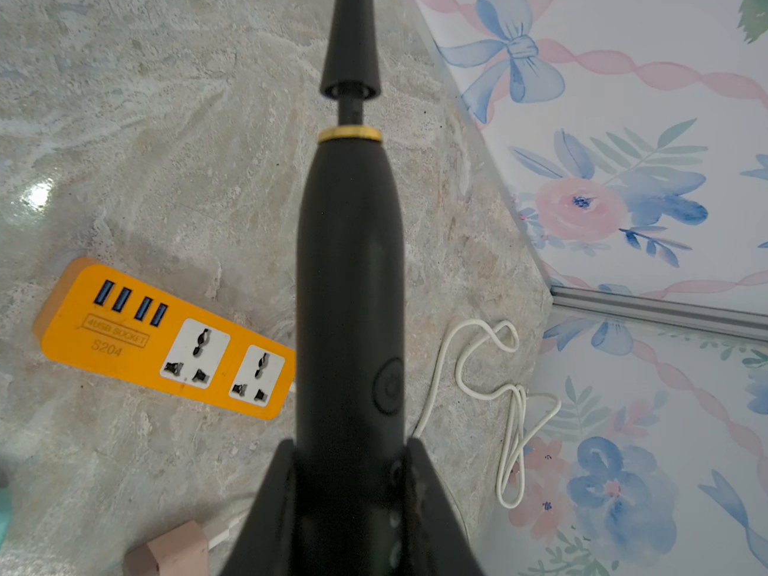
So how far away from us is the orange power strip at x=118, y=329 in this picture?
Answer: Depth: 0.214 m.
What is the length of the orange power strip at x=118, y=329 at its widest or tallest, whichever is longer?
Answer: Somewhere around 0.160 m.
